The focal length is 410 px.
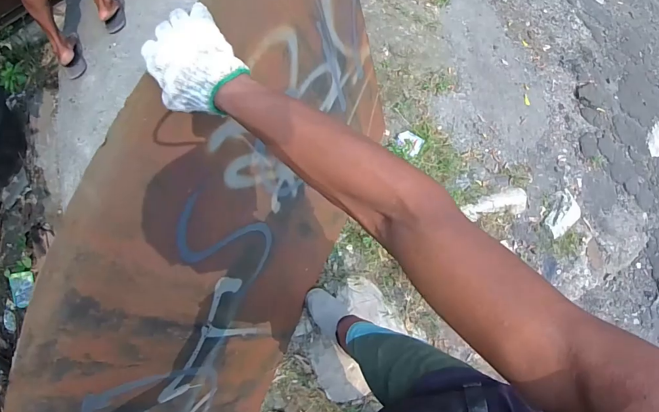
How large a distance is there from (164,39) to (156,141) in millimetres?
145

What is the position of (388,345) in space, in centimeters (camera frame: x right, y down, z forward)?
(9.3, 24.8, 68.1)

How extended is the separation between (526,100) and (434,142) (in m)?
0.575

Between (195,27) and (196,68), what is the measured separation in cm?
7.2

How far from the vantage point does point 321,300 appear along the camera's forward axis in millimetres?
1256

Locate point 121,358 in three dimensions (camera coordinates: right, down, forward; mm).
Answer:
(-339, 245, 547)

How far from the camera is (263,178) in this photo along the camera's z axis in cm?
79.0

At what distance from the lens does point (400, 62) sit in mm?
1587

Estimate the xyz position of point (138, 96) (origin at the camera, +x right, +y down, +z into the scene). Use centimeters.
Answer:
(-24.1, -12.2, 44.4)

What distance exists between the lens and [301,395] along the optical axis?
1.203 meters

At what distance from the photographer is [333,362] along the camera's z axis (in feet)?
3.961

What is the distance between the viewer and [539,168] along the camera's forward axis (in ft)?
5.002

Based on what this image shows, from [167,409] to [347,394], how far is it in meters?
0.627

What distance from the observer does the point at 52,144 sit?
4.204ft

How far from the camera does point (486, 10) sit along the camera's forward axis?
1.802 m

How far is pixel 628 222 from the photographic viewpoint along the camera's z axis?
4.789ft

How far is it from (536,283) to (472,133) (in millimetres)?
1452
